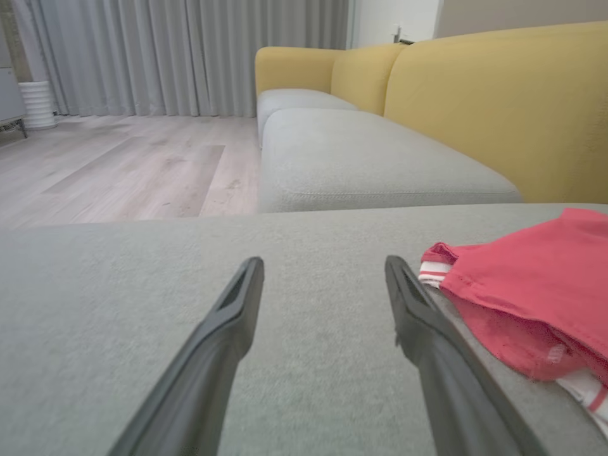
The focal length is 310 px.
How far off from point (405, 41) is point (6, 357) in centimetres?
225.3

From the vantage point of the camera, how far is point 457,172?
640mm

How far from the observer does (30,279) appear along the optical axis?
0.260 metres

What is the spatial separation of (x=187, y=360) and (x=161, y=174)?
69.54 inches

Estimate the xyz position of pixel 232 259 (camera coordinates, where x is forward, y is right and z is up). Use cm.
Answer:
(28.0, -6.4, -2.8)

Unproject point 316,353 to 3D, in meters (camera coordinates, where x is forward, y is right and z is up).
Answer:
(0.186, 0.008, -0.077)

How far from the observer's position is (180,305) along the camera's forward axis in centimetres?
22.4

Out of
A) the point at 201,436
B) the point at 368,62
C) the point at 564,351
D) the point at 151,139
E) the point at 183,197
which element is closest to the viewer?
the point at 201,436

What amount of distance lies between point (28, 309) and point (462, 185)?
659 mm

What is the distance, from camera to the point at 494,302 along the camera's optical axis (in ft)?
0.599

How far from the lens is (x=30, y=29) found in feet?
9.313

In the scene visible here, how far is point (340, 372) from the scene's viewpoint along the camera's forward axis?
0.571 ft

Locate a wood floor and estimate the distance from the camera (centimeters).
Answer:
(107,165), 176.2 centimeters

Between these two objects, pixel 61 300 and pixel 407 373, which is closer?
pixel 407 373

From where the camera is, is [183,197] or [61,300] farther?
[183,197]

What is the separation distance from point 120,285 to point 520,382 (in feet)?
0.939

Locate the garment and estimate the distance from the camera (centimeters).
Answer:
(582, 297), 17.1 centimeters

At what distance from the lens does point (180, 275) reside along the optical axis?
10.21 inches

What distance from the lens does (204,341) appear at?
0.072m
